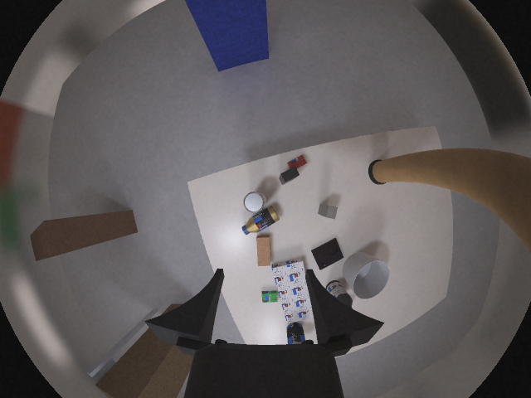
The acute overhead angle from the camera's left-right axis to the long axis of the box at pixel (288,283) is 76°.
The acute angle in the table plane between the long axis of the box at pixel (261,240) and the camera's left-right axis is 88°.
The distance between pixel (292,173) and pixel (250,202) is 12.5 centimeters.
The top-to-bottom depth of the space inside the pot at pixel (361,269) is 11.7 centimeters.
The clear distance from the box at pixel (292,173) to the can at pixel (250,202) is 6.5 centimeters.
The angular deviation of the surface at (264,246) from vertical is 90°.
